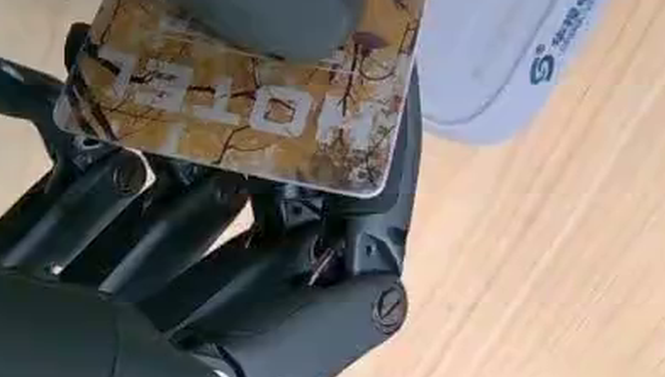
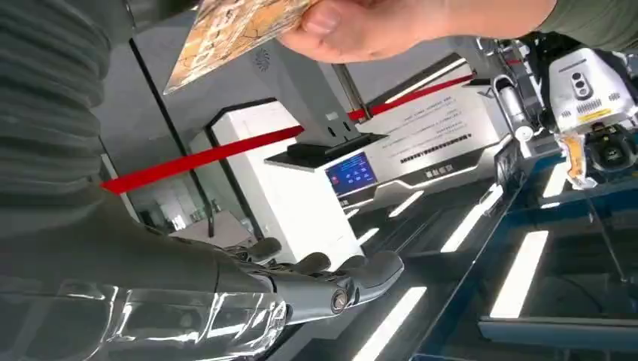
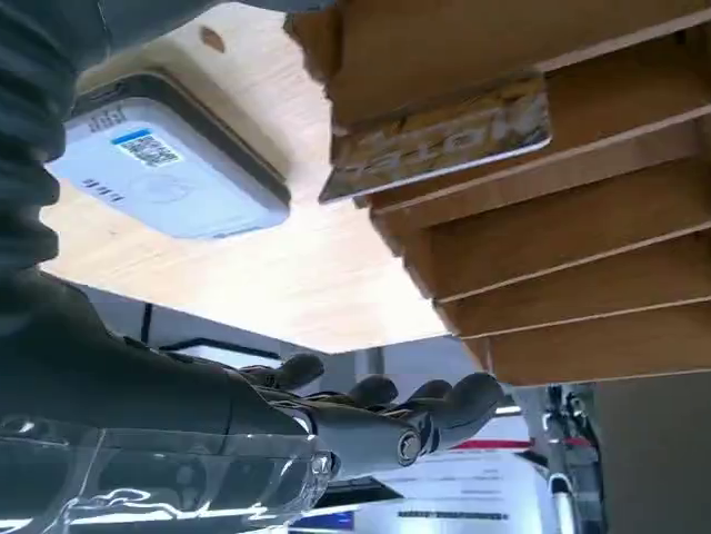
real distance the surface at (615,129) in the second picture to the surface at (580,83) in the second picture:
32.8 centimeters
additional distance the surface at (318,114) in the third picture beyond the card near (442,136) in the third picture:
14.9 centimeters
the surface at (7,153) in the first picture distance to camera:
21.1 centimeters
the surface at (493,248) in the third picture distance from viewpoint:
18.5 centimeters
